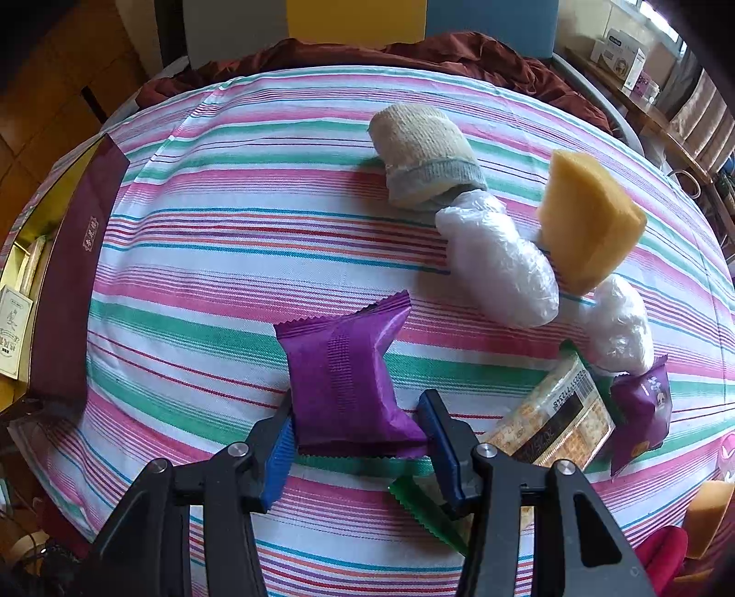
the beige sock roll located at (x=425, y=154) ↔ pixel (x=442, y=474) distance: 14 cm.
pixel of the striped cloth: (x=230, y=239)
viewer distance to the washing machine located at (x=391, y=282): Washing machine not visible.
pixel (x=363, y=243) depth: 15 cm.
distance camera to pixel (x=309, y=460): 12 cm.
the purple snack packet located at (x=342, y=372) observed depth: 9 cm.
